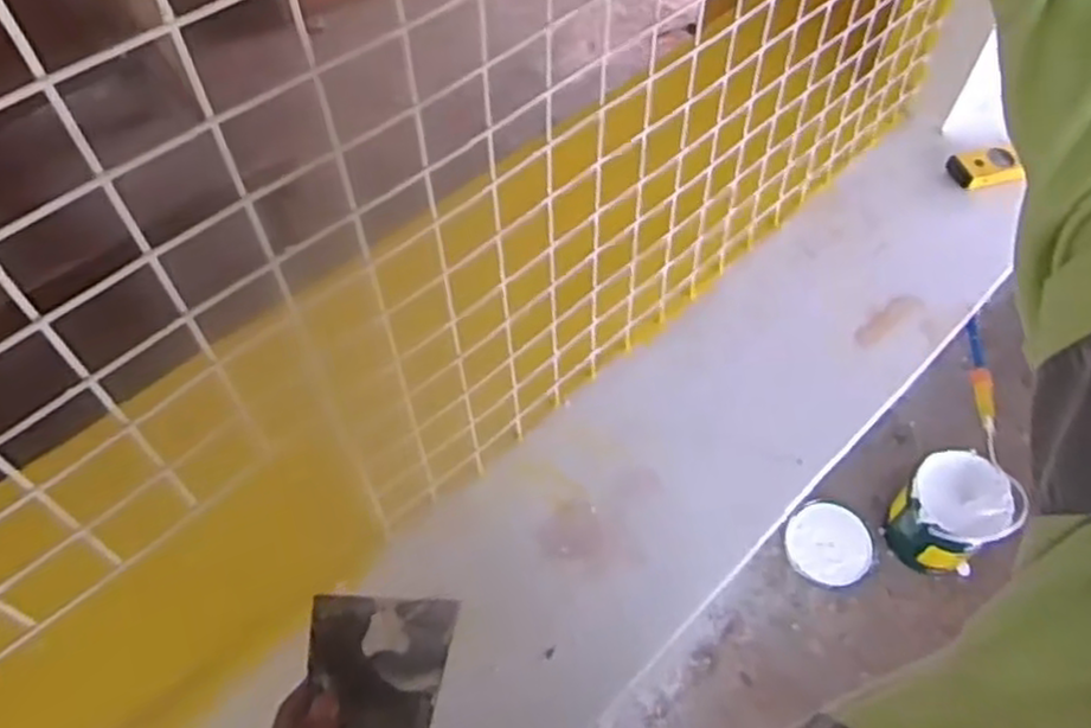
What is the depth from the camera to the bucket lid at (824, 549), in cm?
170.8
